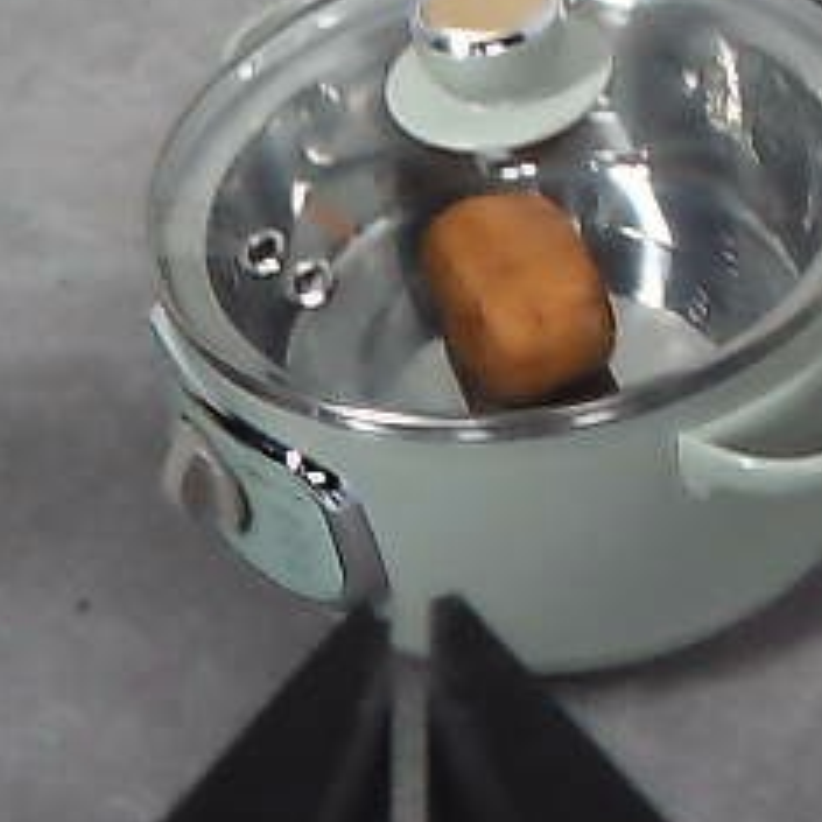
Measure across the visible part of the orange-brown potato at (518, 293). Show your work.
Actual size ≈ 5.3 cm
Opposite edges: (442, 319), (591, 269)
Size in the image = √((591 - 442)² + (319 - 269)²) = 157 px
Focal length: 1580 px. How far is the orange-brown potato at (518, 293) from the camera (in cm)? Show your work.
Depth = focal length · actual size / size in the image = 1580 · 5.3 / 157 = 53.3 cm
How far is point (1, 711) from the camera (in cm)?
55.0
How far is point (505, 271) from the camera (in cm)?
52.2
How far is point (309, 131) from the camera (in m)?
0.577
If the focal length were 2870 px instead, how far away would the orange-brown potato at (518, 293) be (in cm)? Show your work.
Depth = focal length · actual size / size in the image = 2870 · 5.3 / 157 = 96.9 cm
